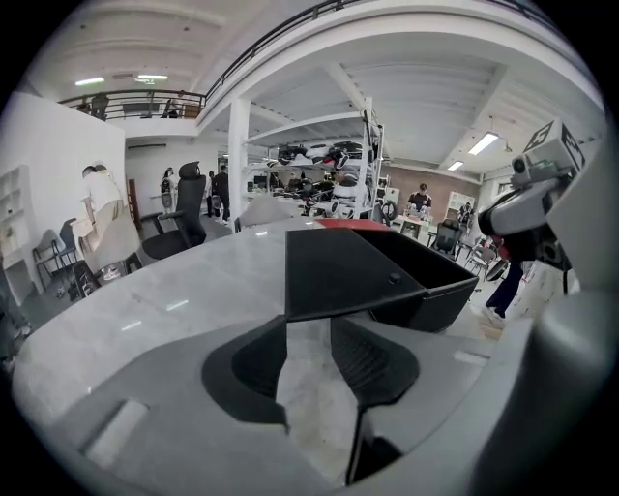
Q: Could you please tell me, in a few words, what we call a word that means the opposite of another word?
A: An antonym
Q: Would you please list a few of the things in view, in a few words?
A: Table, office chair, shelving, people, ceiling lights
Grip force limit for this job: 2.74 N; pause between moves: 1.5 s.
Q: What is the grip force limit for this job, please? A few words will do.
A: 2.74 N
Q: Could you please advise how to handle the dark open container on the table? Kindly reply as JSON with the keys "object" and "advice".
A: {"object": "dark open container", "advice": "Grip it gently by a rim or side wall, keep it level, and avoid knocking the flat panel beside the opening."}
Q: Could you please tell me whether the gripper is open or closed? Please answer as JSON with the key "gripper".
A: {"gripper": "open"}
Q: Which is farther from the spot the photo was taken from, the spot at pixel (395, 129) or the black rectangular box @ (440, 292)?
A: spot at pixel (395, 129)
